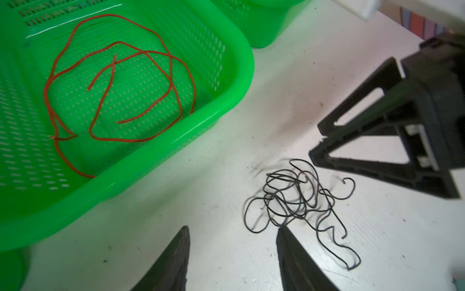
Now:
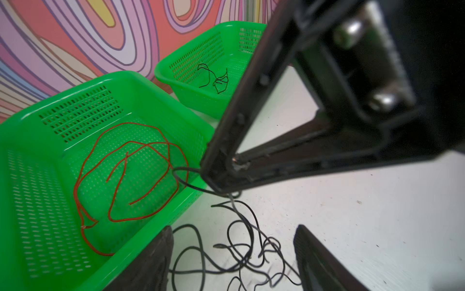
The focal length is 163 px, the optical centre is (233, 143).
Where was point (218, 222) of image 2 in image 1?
[227, 164]
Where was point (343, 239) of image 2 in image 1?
[368, 207]
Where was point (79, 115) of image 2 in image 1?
out of view
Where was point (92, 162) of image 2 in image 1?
[68, 61]
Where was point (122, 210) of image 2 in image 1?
[108, 129]
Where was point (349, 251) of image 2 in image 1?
[372, 220]
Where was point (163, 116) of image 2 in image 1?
[166, 12]
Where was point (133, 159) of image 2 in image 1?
[123, 69]
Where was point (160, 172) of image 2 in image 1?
[158, 92]
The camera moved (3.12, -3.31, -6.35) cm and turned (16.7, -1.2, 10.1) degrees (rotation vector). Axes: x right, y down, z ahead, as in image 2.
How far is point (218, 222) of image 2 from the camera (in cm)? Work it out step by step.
Match in image 1: (227, 164)
Lens distortion: small, but non-square pixels can throw off triangulation
Estimated depth ≈ 26.7 cm
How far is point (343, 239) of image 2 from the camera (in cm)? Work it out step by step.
Match in image 1: (368, 207)
Lens distortion: small, but non-square pixels can throw off triangulation
Estimated depth ≈ 24.5 cm
